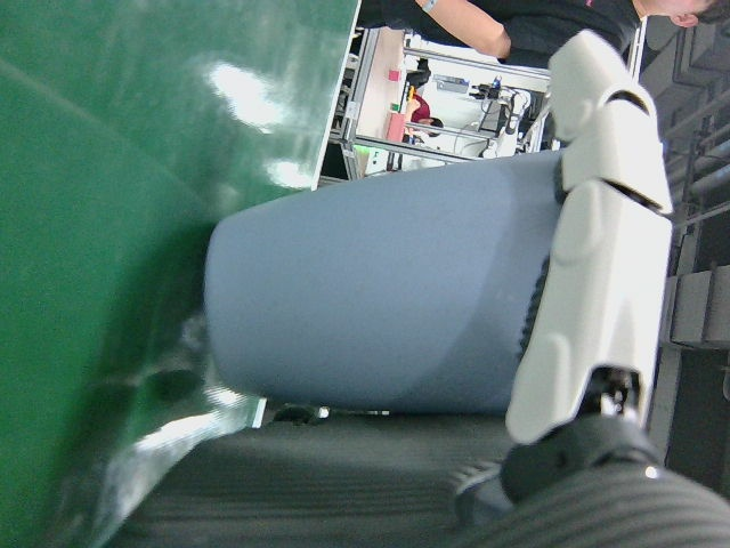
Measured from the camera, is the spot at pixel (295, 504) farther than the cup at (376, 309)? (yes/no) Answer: no
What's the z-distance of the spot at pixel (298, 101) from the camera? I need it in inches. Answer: approximately 9.2 in
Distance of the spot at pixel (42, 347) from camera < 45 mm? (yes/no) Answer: no
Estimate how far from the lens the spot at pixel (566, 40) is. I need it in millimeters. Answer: approximately 1120 mm
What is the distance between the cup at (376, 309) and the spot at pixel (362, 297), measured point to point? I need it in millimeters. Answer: approximately 4 mm
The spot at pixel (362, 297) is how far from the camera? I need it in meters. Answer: approximately 0.116 m
